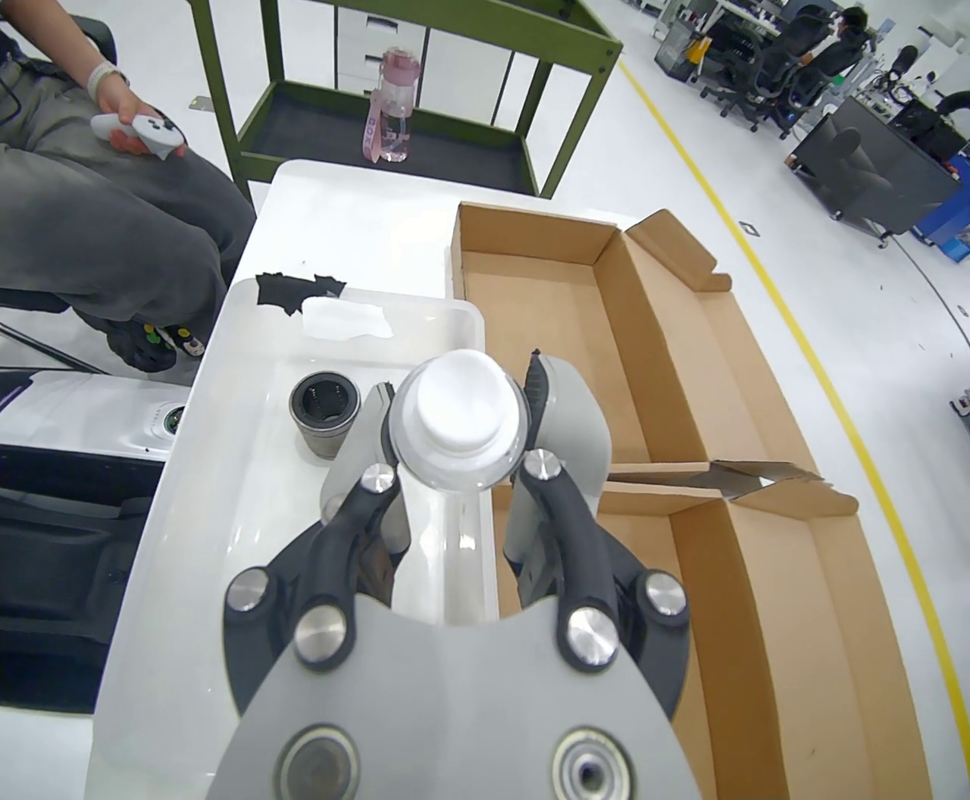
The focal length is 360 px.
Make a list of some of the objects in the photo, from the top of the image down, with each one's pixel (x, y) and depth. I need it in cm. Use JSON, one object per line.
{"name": "black office chair", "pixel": [751, 85], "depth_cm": 287.0}
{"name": "green metal cart", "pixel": [290, 120], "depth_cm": 84.3}
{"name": "pink water bottle", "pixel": [386, 135], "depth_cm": 83.2}
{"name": "white plastic tray", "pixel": [239, 482], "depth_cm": 29.4}
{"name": "brown cardboard box", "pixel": [797, 687], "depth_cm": 25.1}

